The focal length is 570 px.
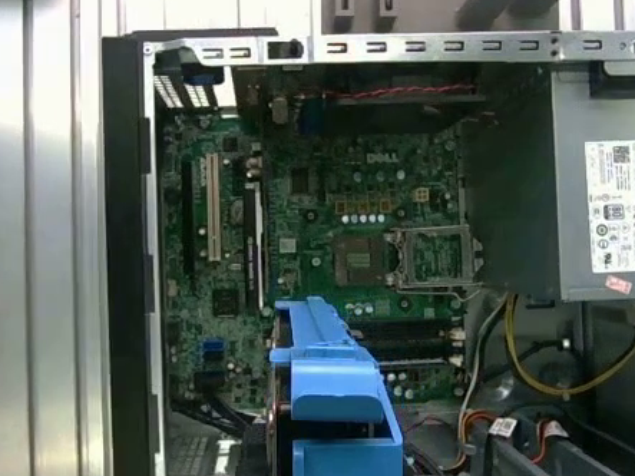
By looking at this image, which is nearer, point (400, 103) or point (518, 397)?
point (400, 103)

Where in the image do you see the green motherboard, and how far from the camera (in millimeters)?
(330,211), 470 millimeters

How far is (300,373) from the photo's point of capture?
0.123 m

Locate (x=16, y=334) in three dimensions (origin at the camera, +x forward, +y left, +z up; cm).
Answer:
(46.0, 25.2, -8.1)

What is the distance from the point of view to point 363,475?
11.4 cm

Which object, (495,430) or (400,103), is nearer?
(400,103)

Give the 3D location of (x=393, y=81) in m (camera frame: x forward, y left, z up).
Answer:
(0.331, -0.044, 0.091)

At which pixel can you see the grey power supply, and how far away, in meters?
(617, 198), 0.345 meters

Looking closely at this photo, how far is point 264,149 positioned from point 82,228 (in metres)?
0.167

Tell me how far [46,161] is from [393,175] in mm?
292

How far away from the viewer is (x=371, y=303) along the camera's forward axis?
1.547 ft

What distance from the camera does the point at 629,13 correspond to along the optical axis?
52.1 centimetres

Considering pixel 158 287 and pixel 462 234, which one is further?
pixel 462 234

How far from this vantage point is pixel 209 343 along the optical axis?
0.450m

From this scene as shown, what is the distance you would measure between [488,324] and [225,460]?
0.769 feet

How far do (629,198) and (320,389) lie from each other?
0.299 meters

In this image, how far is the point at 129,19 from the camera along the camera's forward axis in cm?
47.6

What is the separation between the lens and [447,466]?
0.454 meters

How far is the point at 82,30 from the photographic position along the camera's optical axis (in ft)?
1.547
